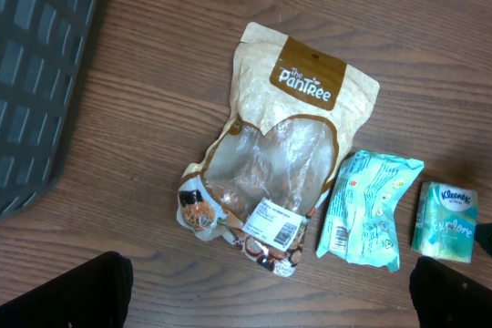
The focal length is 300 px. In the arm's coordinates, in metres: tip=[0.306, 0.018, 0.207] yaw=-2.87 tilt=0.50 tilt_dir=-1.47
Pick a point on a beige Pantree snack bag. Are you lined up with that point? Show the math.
Beige Pantree snack bag: at (252, 191)
Where the gripper would land: (249, 208)
Error right in the picture ≈ 0.003 m
Error up in the picture ≈ 0.015 m
Picture right, in the arm's axes = (cos(yaw), sin(yaw)) = (cos(-2.87), sin(-2.87)) = (-0.963, -0.268)
Picture up, in the arm's axes = (-sin(yaw), cos(yaw)) = (0.268, -0.963)
Move = error right × picture right + error up × picture up = 0.003 × (-0.963, -0.268) + 0.015 × (0.268, -0.963) = (0.001, -0.015) m
Target = tip + move = (0.306, 0.018) + (0.001, -0.015) = (0.307, 0.003) m
Length of the move = √(0.001² + (-0.015)²) = 0.015 m
Lined up (within 0.02 m)? 0.015 < 0.02, so yes
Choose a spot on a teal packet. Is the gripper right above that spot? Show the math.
Teal packet: at (378, 176)
Where the gripper would land: (249, 208)
Error right in the picture ≈ 0.124 m
Error up in the picture ≈ 0.031 m
Picture right, in the arm's axes = (cos(yaw), sin(yaw)) = (cos(-2.87), sin(-2.87)) = (-0.963, -0.268)
Picture up, in the arm's axes = (-sin(yaw), cos(yaw)) = (0.268, -0.963)
Move = error right × picture right + error up × picture up = 0.124 × (-0.963, -0.268) + 0.031 × (0.268, -0.963) = (-0.111, -0.063) m
Target = tip + move = (0.306, 0.018) + (-0.111, -0.063) = (0.195, -0.045) m
Length of the move = √((-0.111)² + (-0.063)²) = 0.128 m
Lined up (within 0.02 m)? 0.128 ≥ 0.02, so no
